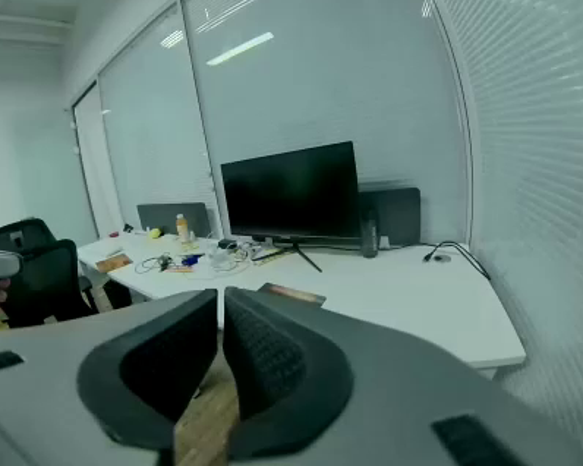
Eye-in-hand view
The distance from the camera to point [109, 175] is 1.64 metres.
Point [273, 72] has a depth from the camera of 0.89 metres.
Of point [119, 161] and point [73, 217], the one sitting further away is point [73, 217].
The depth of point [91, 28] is 1.06 metres.
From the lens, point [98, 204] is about 1.92 metres away.
